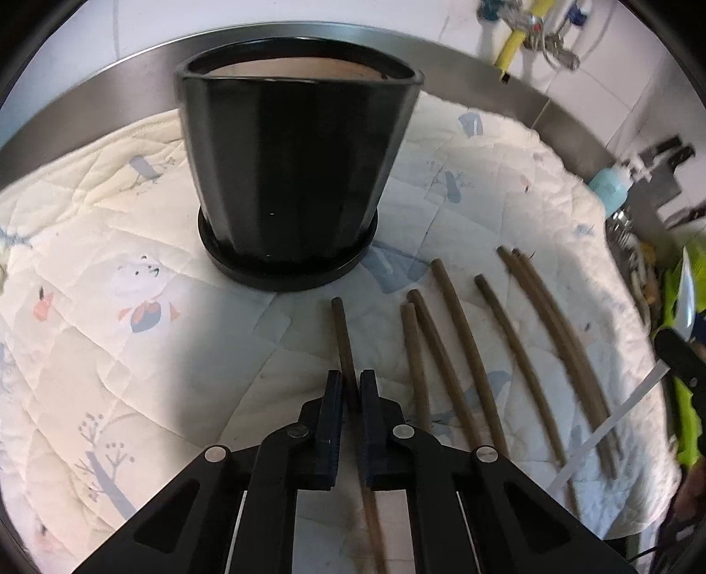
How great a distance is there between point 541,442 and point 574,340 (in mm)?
97

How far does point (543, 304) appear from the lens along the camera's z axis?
0.176 meters

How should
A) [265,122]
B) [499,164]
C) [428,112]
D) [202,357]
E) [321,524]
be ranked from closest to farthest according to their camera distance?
1. [265,122]
2. [321,524]
3. [202,357]
4. [428,112]
5. [499,164]

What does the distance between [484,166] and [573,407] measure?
259 mm

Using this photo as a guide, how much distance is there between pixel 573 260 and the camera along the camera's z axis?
0.736 feet

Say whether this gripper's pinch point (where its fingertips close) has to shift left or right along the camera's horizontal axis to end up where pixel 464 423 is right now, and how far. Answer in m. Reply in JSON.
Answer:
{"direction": "right", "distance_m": 0.061}

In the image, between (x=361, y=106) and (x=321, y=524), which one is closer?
(x=361, y=106)

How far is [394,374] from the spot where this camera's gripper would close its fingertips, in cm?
2.2

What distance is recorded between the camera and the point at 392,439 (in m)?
0.075

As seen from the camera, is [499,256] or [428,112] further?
[428,112]

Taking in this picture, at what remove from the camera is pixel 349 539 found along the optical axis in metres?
0.095

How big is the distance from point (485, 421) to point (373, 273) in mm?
110

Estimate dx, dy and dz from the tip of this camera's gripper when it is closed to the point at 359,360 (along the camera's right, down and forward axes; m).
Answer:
(0.003, -0.007, 0.007)

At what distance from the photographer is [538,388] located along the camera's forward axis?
0.483 ft

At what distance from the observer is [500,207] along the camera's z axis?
0.225 meters

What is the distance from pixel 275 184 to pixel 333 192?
0.076ft

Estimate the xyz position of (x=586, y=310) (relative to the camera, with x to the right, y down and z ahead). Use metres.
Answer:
(0.229, 0.004, 0.195)

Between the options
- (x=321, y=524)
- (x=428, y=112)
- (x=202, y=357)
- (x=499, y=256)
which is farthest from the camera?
(x=428, y=112)

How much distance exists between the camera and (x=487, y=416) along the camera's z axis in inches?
5.26

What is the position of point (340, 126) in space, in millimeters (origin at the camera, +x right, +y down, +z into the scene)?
(-4, -55, 70)

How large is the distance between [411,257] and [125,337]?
18.4 cm

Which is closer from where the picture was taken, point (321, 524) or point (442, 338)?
point (321, 524)

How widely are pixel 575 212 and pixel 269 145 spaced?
0.401m

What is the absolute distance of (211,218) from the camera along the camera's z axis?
114mm

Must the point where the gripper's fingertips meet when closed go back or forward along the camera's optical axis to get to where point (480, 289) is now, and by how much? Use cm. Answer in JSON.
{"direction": "forward", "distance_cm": 4.3}

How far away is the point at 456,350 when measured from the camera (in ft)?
0.491

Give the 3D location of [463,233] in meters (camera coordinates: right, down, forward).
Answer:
(0.086, -0.057, 0.195)
